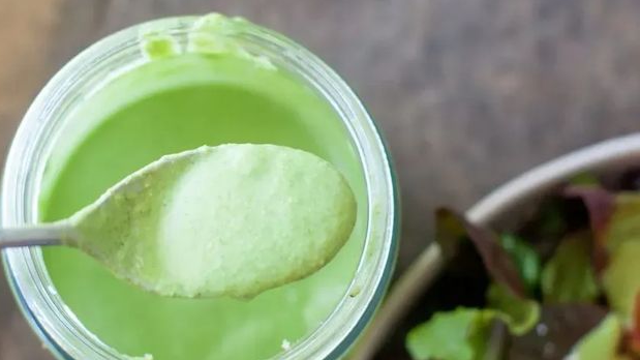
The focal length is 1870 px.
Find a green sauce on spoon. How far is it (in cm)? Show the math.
Position in the image: (219, 221)
Endpoints: (66, 240), (356, 206)
Size in pixels = √((356 − 66)² + (240 − 206)²) = 292 px
True size ≈ 5.1 cm
Distance from the camera = focal length × true size ÷ size in pixels = 1870 × 5.1 ÷ 292 = 32.7 cm
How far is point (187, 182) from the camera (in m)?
0.329
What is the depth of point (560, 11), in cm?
40.3
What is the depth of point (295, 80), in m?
0.363
